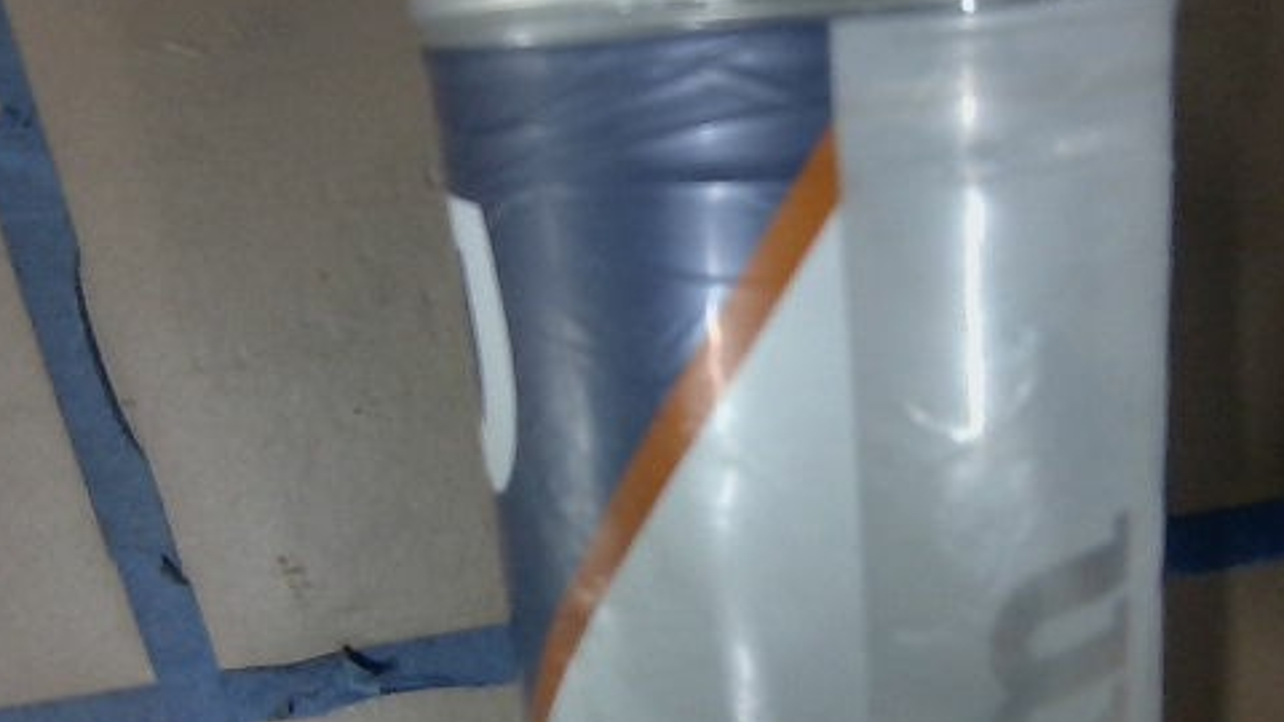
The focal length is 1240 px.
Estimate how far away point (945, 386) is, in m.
0.109
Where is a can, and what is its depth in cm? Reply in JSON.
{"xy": [811, 212], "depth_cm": 10.5}
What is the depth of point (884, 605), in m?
0.113
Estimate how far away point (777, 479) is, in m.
0.111
